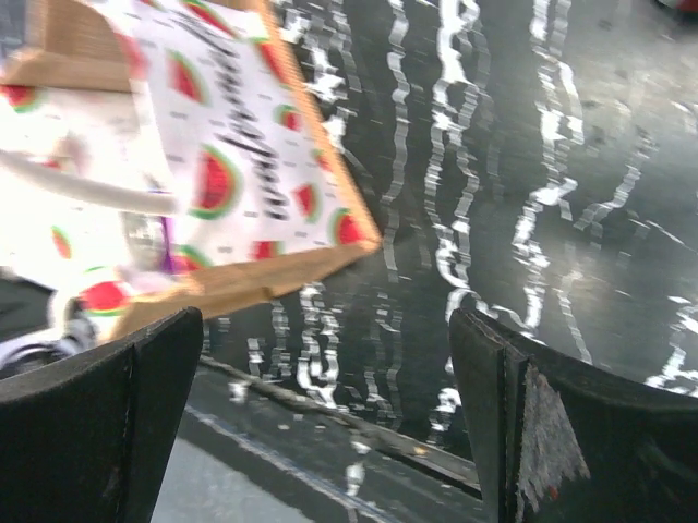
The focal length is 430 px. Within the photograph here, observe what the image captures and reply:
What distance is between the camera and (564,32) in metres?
0.228

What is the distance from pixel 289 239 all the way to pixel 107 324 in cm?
13.6

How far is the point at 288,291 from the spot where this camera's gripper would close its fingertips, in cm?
23.9

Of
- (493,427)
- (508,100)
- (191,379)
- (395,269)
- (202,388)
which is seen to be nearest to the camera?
(493,427)

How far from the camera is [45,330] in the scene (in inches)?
12.94

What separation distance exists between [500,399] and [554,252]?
0.578 ft

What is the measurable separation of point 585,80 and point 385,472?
1.075 feet

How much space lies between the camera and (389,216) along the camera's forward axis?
31.2 cm

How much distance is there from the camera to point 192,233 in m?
0.213

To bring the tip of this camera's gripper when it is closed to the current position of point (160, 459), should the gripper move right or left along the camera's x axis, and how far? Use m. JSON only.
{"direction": "left", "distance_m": 0.042}

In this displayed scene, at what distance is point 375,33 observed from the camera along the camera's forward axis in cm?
28.8

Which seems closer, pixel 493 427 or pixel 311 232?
pixel 493 427

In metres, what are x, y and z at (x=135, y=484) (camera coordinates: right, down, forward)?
(-0.050, 0.051, 0.099)

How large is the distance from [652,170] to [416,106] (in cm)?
14.1

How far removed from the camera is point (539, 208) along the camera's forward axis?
0.254m

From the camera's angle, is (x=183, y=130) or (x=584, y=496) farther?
(x=183, y=130)

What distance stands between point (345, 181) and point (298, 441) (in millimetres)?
265

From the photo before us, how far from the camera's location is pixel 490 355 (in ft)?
0.363

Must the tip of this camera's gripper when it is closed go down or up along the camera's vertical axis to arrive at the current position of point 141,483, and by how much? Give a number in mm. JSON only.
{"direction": "down", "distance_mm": 35}

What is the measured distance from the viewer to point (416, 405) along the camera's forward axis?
33.5 cm

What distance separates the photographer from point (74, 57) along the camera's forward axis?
0.894 ft

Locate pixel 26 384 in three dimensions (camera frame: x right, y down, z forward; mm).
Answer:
(-60, 22, 79)

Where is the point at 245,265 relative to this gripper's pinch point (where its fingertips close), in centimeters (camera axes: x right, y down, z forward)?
(-4.9, -1.7, 8.6)

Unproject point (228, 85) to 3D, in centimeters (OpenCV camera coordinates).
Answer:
(-7.4, -11.0, 26.1)

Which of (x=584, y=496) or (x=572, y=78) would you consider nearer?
(x=584, y=496)

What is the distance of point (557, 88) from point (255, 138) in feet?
0.580

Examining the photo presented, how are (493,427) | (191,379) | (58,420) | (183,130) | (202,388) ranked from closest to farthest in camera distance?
(58,420), (493,427), (191,379), (183,130), (202,388)
